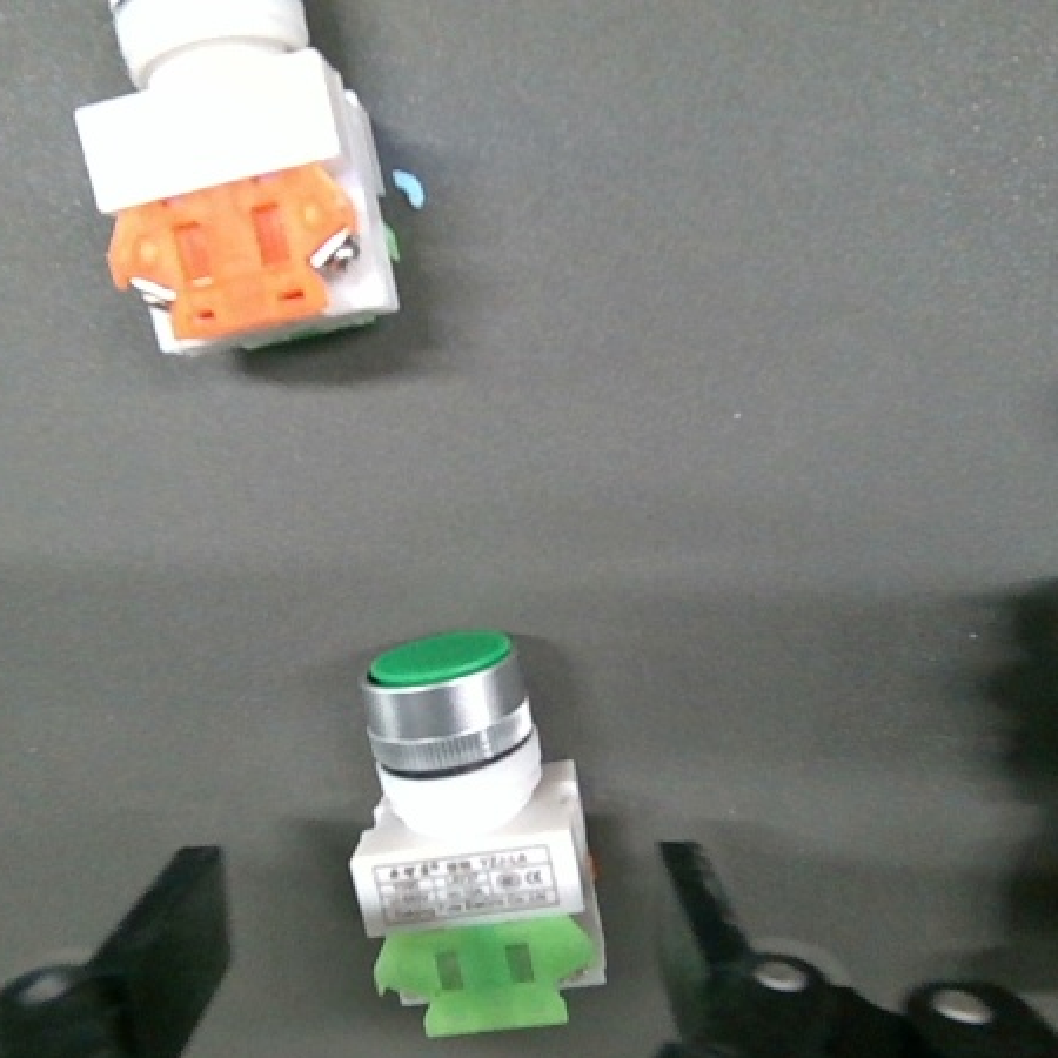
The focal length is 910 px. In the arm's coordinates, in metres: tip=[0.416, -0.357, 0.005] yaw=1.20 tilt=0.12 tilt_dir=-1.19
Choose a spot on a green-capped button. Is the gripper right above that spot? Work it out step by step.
Green-capped button: pixel (454, 868)
Spot straight below the gripper: (443, 918)
Gap right in the image ≈ 0.004 m
Gap up in the image ≈ 0.017 m
Image right, in the arm's axes = (cos(yaw), sin(yaw)) = (cos(1.20), sin(1.20)) = (0.362, 0.932)
Image up, in the arm's axes = (-sin(yaw), cos(yaw)) = (-0.932, 0.362)
Move = gap right × image right + gap up × image up = 0.004 × (0.362, 0.932) + 0.017 × (-0.932, 0.362) = (-0.014, 0.010) m
New position = tip + move = (0.416, -0.357) + (-0.014, 0.010) = (0.402, -0.347) m
Length of the move = √((-0.014)² + 0.010²) = 0.017 m
Lined up (within 0.02 m)? 0.017 < 0.02, so yes
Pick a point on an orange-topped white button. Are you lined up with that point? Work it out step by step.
Orange-topped white button: pixel (245, 217)
Spot straight below the gripper: (443, 918)
Gap right in the image ≈ -0.022 m
Gap up in the image ≈ 0.117 m
Image right, in the arm's axes = (cos(yaw), sin(yaw)) = (cos(1.20), sin(1.20)) = (0.362, 0.932)
Image up, in the arm's axes = (-sin(yaw), cos(yaw)) = (-0.932, 0.362)
Move = gap right × image right + gap up × image up = -0.022 × (0.362, 0.932) + 0.117 × (-0.932, 0.362) = (-0.117, 0.022) m
New position = tip + move = (0.416, -0.357) + (-0.117, 0.022) = (0.299, -0.335) m
Length of the move = √((-0.117)² + 0.022²) = 0.119 m
Lined up (within 0.02 m)? 0.119 ≥ 0.02, so no
